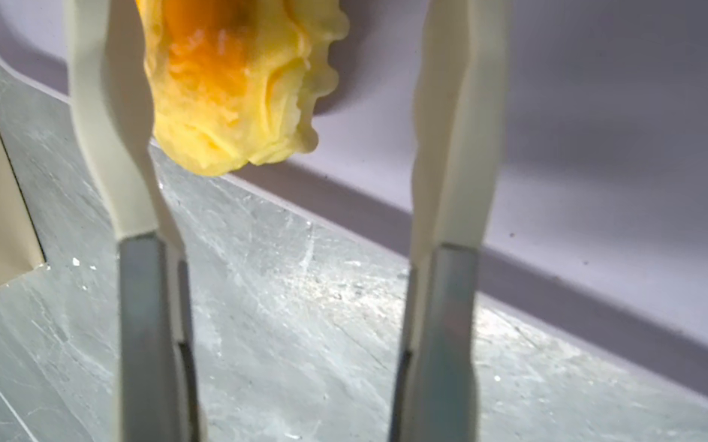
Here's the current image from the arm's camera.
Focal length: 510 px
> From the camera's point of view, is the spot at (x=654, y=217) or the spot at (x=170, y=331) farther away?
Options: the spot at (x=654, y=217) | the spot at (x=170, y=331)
the spot at (x=654, y=217)
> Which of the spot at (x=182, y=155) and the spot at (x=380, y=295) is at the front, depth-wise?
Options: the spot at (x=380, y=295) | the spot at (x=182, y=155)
the spot at (x=182, y=155)
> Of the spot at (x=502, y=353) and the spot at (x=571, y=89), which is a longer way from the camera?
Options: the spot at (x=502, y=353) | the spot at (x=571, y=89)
the spot at (x=502, y=353)
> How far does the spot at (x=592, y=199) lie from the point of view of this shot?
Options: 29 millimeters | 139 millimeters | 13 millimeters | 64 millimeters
139 millimeters
